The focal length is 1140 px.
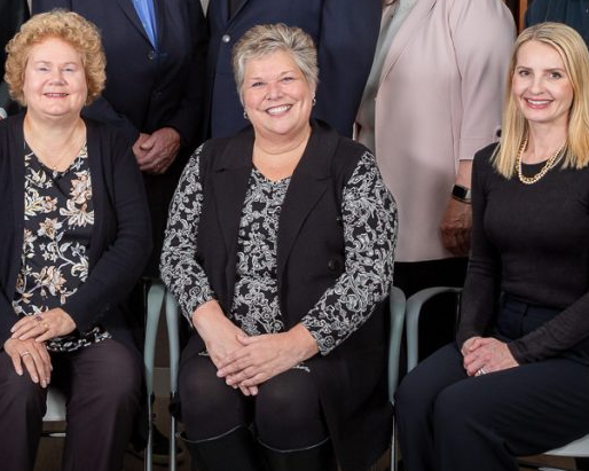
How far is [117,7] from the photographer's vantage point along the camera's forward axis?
350cm

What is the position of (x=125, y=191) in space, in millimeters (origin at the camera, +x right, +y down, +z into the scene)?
(-446, -115, 2980)

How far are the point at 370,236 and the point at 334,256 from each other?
0.10m

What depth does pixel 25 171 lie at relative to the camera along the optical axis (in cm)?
290

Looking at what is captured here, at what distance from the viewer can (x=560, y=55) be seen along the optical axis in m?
2.83

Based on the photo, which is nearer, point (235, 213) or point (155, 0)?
point (235, 213)

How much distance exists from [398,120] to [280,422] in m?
1.22

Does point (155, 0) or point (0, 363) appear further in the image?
point (155, 0)

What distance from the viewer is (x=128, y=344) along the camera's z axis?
9.64 feet

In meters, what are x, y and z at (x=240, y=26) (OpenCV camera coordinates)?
(-0.17, -0.65, 3.51)

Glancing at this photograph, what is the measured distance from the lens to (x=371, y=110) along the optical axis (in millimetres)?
3664

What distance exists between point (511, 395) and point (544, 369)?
0.39 feet

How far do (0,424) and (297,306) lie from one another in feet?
2.57

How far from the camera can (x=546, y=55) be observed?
2836 millimetres

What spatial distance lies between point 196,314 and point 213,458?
1.17 ft

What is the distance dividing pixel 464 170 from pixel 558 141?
2.09ft

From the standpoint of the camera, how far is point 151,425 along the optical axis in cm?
297

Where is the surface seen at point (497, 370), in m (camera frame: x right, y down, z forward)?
(0.48, 0.32, 2.78)

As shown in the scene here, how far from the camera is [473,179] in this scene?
118 inches

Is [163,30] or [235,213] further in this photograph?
[163,30]

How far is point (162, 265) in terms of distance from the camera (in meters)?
2.97
